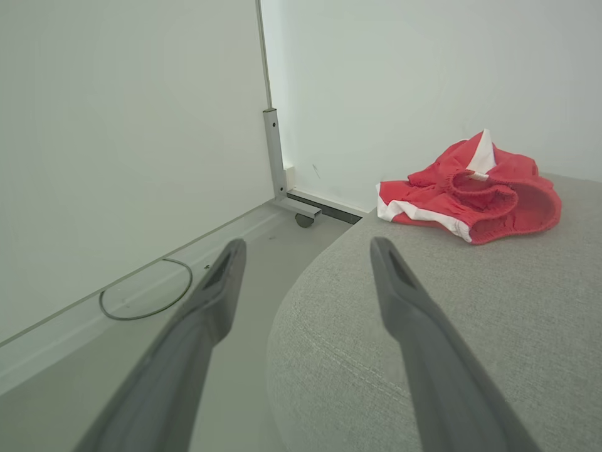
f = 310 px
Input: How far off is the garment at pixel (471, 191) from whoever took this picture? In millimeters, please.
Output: 339 millimeters
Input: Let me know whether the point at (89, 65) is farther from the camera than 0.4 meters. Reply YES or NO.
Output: YES
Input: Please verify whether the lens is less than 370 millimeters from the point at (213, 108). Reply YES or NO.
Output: NO
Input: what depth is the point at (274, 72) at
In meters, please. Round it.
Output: 0.98 meters
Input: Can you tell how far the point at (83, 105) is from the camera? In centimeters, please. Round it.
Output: 61 centimeters
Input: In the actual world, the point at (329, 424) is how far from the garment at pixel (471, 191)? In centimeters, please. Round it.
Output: 28 centimeters
